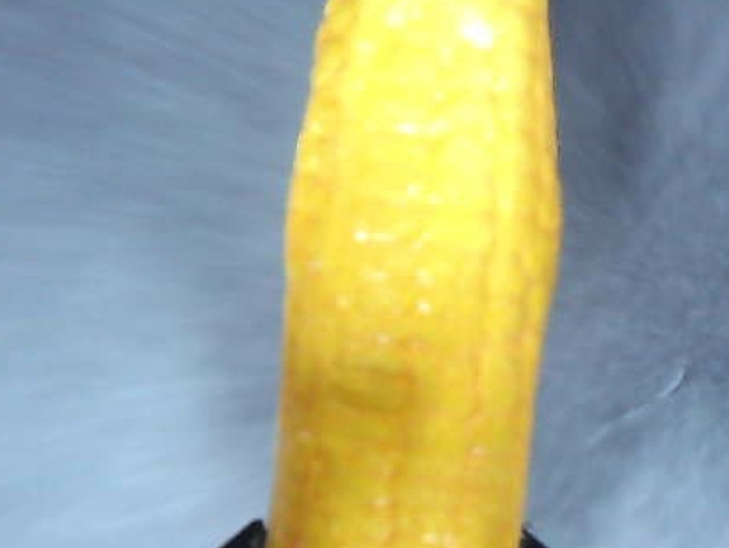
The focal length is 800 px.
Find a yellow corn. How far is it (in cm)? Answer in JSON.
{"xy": [424, 203], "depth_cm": 10.1}
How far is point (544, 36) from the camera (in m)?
0.106
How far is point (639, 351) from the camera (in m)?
0.163
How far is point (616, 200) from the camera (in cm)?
15.5
